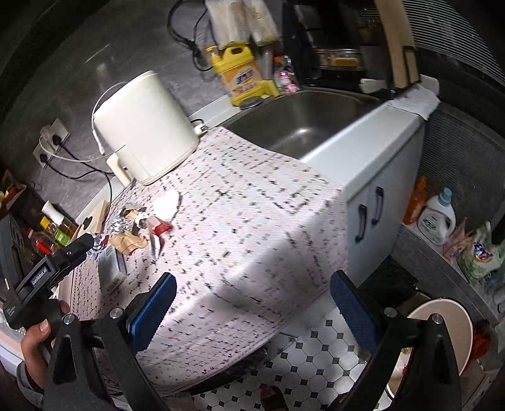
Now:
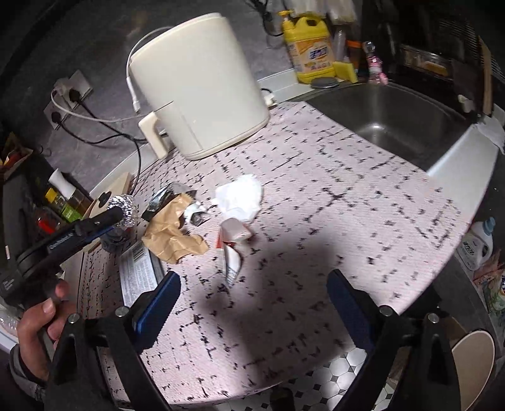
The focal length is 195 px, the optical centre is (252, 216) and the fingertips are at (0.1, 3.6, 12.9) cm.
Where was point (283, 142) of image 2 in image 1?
[201, 162]
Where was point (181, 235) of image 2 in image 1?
[132, 235]
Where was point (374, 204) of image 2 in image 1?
[245, 193]
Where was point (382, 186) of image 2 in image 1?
[254, 179]
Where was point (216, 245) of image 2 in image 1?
[149, 236]
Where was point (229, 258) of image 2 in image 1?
[154, 242]
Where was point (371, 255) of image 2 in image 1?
[235, 227]
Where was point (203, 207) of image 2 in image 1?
[148, 215]
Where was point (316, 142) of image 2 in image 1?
[221, 158]
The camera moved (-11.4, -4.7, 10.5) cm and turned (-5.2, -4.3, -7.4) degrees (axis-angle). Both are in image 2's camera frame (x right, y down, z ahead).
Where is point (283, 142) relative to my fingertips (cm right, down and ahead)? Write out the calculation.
Match in image 1: (201, 162)
Lens distortion: too large to triangulate
Estimated depth ≈ 30.2 cm
Right of the camera ≈ 5.1 cm
Down from the camera ≈ -12.3 cm
From the fingertips = (right, down, depth) - fingertips = (5.1, -12.3, 30.2) - (0.1, 3.6, 12.9) = (5.0, -15.9, 17.3) cm
Would the fingertips close on that exact spot? no
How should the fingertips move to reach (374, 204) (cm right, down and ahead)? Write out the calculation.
Match in image 1: (245, 193)
Lens distortion: too large to triangulate
Estimated depth ≈ 18.0 cm
Right of the camera ≈ 13.2 cm
Down from the camera ≈ -1.3 cm
From the fingertips = (right, down, depth) - fingertips = (13.2, -1.3, 18.0) - (0.1, 3.6, 12.9) = (13.1, -4.9, 5.1) cm
Would the fingertips close on that exact spot? no
